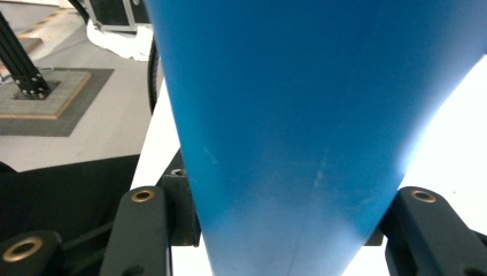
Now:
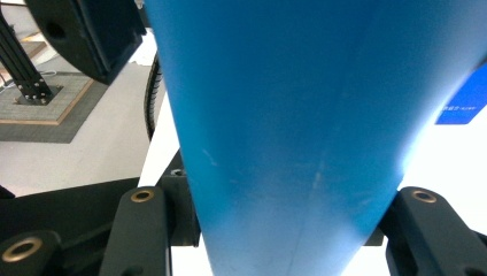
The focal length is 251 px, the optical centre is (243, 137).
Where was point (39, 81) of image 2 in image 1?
[37, 76]
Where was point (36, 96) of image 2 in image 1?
[33, 90]
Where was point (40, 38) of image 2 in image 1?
[36, 35]
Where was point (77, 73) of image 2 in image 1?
[74, 68]
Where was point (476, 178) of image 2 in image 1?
[453, 139]
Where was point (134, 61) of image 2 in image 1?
[131, 56]
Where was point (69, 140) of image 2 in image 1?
[68, 134]
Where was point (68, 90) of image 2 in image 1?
[65, 85]
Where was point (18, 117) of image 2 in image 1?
[17, 112]
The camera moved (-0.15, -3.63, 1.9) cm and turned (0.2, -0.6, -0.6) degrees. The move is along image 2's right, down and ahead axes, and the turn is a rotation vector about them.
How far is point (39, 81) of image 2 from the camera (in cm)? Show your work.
In image 1: (37, 76)
Lens distortion: small
Without the rotation = (37, 76) rotated by (-0.2, 0.6, 0.6) degrees = (42, 75)
Shift in y = 75 - 81 = -6 px, too small to triangulate
Depth ≈ 131.3 cm
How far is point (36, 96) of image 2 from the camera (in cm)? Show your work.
In image 1: (33, 90)
Lens distortion: small
Without the rotation = (33, 90) rotated by (-0.2, 0.6, 0.6) degrees = (38, 89)
Shift in y = 89 - 96 = -7 px, too small to triangulate
Depth ≈ 131.5 cm
